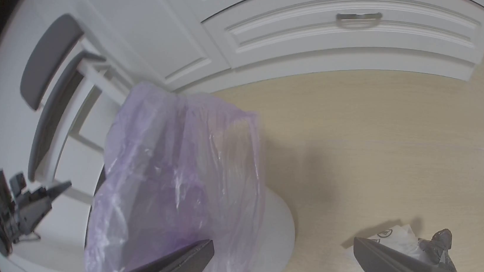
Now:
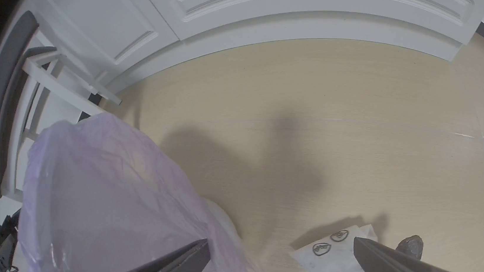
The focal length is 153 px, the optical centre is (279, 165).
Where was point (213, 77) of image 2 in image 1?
[265, 102]
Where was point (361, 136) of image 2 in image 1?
[396, 154]
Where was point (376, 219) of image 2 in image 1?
[412, 222]
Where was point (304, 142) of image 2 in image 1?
[350, 159]
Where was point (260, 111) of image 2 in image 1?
[311, 133]
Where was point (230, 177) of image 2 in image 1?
[287, 187]
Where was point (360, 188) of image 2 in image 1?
[398, 196]
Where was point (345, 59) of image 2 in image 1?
[378, 88]
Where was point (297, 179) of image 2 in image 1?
[346, 189]
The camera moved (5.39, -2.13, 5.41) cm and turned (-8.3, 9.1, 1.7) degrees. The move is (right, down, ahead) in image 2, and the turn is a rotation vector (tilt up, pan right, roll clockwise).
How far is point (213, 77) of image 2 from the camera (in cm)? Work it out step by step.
Same point in image 1: (265, 102)
Lens distortion: too large to triangulate
Depth ≈ 34.9 cm
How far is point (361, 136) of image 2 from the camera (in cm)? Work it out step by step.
Same point in image 1: (396, 154)
Lens distortion: too large to triangulate
Depth ≈ 23.9 cm
